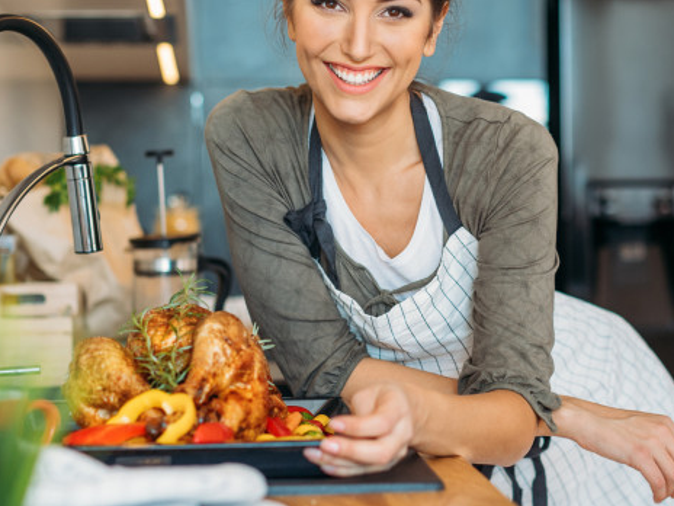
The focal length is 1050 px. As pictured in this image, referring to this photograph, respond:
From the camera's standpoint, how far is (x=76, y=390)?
0.86m

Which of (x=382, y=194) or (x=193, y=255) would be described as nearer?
(x=382, y=194)

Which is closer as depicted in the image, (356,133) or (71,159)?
(71,159)

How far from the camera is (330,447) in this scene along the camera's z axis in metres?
0.73

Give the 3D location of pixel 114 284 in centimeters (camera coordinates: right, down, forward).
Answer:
(-37, 5, 182)

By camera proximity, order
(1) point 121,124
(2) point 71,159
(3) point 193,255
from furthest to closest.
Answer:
(1) point 121,124 > (3) point 193,255 > (2) point 71,159

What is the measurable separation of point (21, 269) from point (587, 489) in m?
1.01

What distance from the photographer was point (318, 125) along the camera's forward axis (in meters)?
1.37

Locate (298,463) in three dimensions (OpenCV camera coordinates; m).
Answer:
(-0.03, 0.15, 0.76)

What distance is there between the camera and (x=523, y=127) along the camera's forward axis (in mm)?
1266

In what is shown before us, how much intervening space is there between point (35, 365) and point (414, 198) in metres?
0.86

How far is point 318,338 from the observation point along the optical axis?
1197 millimetres

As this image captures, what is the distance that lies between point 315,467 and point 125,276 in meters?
1.24

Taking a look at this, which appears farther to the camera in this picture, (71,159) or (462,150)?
(462,150)

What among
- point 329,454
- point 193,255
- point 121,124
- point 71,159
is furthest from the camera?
point 121,124

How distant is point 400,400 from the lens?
2.60ft

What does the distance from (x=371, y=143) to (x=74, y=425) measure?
599mm

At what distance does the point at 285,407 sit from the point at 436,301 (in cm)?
39

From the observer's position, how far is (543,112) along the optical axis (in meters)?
3.43

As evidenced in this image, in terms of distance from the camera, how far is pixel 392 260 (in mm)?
1352

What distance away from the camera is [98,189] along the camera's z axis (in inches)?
75.7

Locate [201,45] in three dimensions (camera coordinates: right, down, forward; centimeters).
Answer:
(-42, -65, 336)

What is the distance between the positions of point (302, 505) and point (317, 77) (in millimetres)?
655
